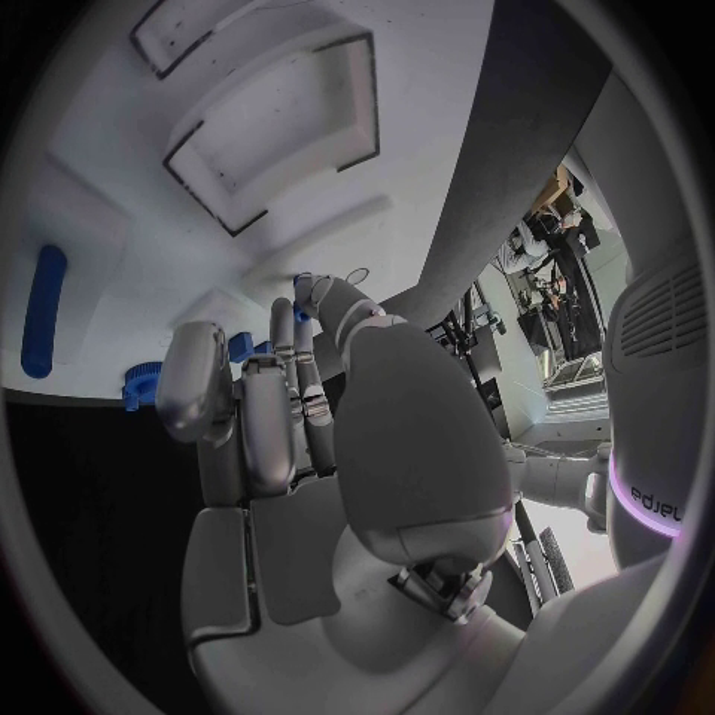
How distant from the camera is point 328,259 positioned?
0.131 metres

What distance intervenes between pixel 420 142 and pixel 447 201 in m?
0.075

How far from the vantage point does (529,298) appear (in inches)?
82.19

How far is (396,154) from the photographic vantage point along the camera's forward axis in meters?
0.082

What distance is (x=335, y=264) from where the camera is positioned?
140mm

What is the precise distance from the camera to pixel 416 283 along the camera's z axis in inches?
10.27

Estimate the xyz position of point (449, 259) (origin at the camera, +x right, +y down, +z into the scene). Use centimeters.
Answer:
(13.1, -10.6, 24.0)

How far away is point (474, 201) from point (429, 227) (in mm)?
54

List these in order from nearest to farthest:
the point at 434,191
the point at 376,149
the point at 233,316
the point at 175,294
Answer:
the point at 376,149 → the point at 175,294 → the point at 434,191 → the point at 233,316

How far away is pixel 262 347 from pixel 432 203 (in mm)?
189

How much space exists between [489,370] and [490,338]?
21.1 cm

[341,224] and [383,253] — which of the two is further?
[383,253]

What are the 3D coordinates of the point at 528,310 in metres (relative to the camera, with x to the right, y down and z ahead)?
(2.502, -0.530, 2.163)

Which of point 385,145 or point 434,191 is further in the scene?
point 434,191

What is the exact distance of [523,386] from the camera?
235.5cm

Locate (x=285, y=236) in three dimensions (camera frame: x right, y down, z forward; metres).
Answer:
(-0.038, -0.056, 0.103)

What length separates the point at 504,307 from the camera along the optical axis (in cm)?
237.2

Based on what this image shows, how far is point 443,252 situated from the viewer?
21.6 centimetres

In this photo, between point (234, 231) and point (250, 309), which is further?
point (250, 309)

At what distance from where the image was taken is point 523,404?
2.376 metres

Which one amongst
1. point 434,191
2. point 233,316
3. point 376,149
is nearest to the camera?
point 376,149

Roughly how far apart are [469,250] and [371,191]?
8.20 inches

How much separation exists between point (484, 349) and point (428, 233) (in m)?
1.680
